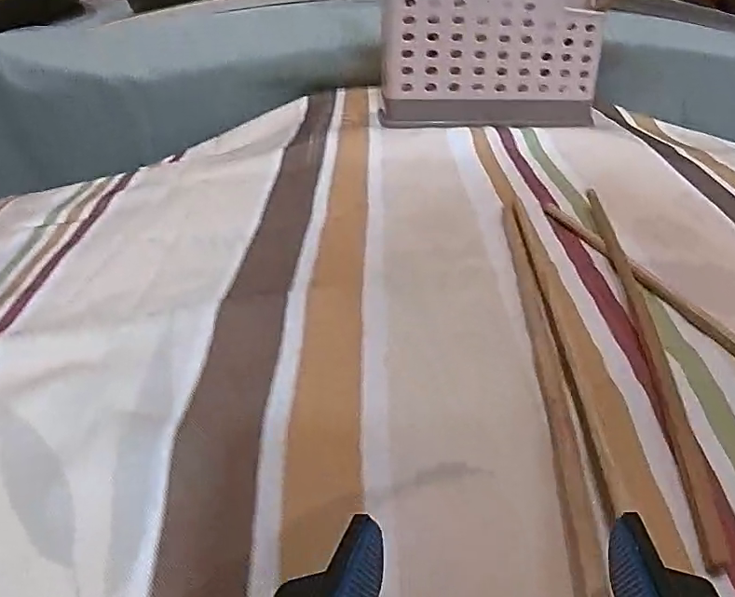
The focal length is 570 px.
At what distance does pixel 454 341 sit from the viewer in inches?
8.68

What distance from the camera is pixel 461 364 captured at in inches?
8.18

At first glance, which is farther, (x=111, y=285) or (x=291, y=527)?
(x=111, y=285)

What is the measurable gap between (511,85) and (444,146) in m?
0.09

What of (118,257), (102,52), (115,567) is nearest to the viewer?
(115,567)

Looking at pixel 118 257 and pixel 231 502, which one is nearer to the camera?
pixel 231 502

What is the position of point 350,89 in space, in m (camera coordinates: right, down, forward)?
(-0.025, -0.219, 0.578)

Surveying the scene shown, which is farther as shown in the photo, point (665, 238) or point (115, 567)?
point (665, 238)

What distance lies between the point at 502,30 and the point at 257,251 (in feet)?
0.91

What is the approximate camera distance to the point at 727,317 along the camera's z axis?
225 mm

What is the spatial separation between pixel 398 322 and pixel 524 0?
1.061 ft

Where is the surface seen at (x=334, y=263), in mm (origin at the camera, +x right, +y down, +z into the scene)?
(-16, -17, 279)

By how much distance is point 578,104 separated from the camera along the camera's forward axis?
0.46 meters

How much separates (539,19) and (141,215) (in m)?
0.33

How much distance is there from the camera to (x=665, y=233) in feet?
0.97

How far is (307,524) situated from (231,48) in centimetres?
54.2

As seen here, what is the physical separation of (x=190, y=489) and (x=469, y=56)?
39.0cm

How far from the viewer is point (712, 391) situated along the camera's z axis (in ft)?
0.60

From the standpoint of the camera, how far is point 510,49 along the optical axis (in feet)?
1.41

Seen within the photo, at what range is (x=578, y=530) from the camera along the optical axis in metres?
0.14

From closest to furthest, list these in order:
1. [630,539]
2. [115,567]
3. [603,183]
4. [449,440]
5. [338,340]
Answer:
[630,539] < [115,567] < [449,440] < [338,340] < [603,183]

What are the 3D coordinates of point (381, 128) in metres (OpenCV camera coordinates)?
(0.007, -0.139, 0.457)

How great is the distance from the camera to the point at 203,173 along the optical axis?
40.8 centimetres
